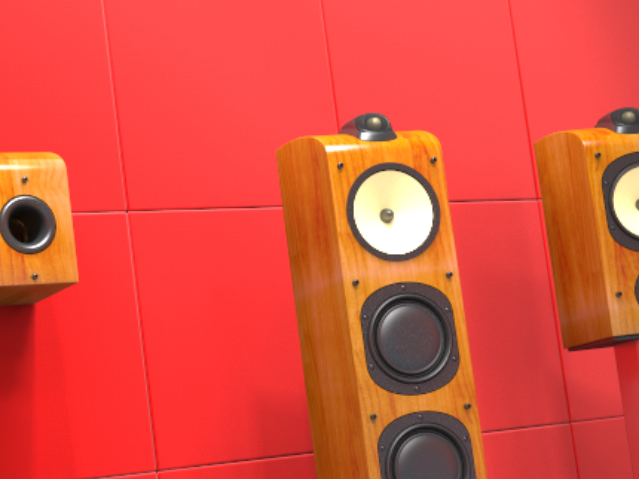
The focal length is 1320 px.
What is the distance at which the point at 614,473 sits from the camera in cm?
300

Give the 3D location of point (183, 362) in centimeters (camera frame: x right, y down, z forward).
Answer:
(-26, 23, 251)

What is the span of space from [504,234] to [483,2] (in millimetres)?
530

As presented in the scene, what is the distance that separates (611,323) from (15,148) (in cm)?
112

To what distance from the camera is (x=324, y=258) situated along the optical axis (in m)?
2.19

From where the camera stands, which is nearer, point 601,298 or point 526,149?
point 601,298

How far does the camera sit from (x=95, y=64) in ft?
8.35

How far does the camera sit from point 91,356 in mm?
2417

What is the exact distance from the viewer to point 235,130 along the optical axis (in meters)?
2.67

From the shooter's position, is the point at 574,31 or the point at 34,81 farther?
the point at 574,31

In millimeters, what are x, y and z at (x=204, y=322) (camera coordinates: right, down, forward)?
(-223, 160, 2553)

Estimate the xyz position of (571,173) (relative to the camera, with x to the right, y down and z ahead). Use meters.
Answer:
(0.45, -0.12, 2.50)

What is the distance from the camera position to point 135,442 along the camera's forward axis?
243 cm

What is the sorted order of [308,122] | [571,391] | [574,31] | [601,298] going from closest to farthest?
[601,298] < [308,122] < [571,391] < [574,31]

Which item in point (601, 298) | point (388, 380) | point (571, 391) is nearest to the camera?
point (388, 380)

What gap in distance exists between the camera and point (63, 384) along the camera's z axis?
2.38 metres

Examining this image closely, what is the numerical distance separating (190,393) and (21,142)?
574mm

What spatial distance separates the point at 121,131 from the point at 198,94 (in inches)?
7.6

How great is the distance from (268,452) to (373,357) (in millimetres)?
539

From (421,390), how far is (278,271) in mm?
606

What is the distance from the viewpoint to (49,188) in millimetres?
2194

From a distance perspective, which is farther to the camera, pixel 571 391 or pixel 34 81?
pixel 571 391

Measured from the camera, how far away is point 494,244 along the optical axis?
9.70ft
